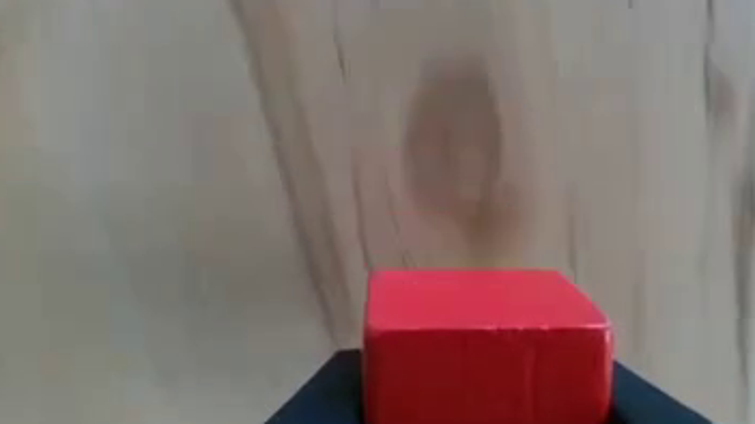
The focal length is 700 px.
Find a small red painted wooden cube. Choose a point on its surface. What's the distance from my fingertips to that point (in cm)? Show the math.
Where the fingertips would meet: at (465, 380), depth ≈ 10.9 cm
Small red painted wooden cube: at (485, 410), depth ≈ 8.2 cm
Ahead = object depth − fingertip depth = 8.2 − 10.9 = -2.7 cm
Right of the fingertips ≈ 0.0 cm
Down from the fingertips ≈ -0.1 cm
Total distance = √(ahead² + right² + down²) = √((-2.7)² + 0.0² + (-0.1)²) = 2.7 cm
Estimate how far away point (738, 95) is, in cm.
12.8
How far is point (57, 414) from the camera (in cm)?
12.7
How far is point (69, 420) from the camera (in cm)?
12.8
